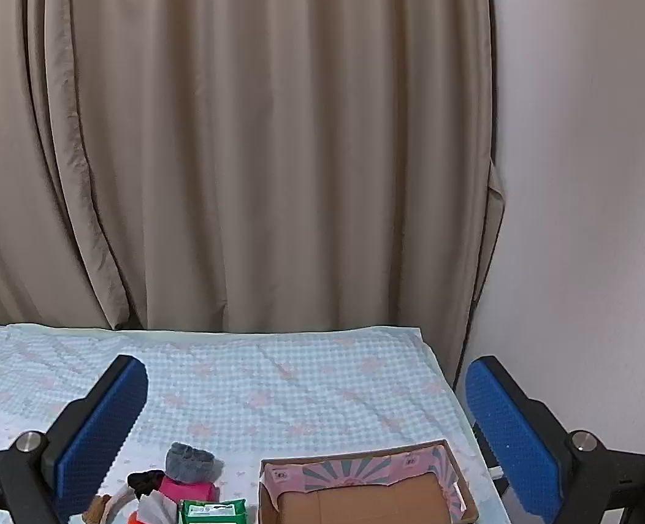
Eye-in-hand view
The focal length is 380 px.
From the viewpoint of this photo, the green wipes pack at (215,518) is 49.2 cm away.
When the grey sock roll at (192,462) and the spot at (285,275) are compared by camera distance, the farther is the spot at (285,275).
The estimated distance from the spot at (502,11) to the grey sock roll at (192,462) is 118.6 cm.
The depth of the spot at (282,241) is 98.9 cm.
A string stretched from the green wipes pack at (215,518) to the spot at (531,61) would measure 107.7 cm.
Looking through the camera, the spot at (305,319) is about 108.4 cm away.
